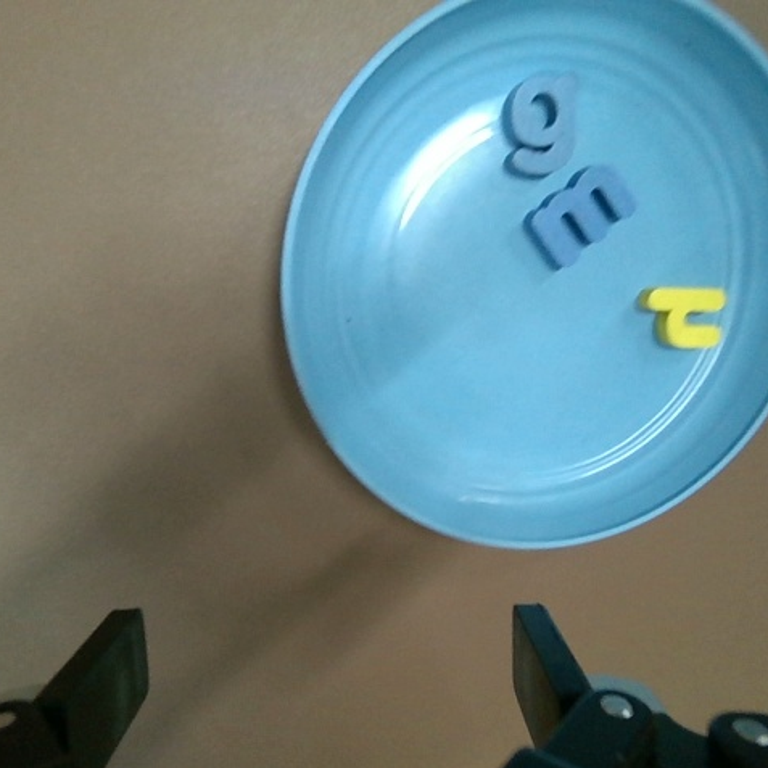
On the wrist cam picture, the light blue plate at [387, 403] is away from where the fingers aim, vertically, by 4.6 centimetres up.
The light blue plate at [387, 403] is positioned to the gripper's right.
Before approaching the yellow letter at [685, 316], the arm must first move 13.4 centimetres to the right and 7.8 centimetres up.
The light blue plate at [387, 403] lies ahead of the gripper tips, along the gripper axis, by 7.2 centimetres.
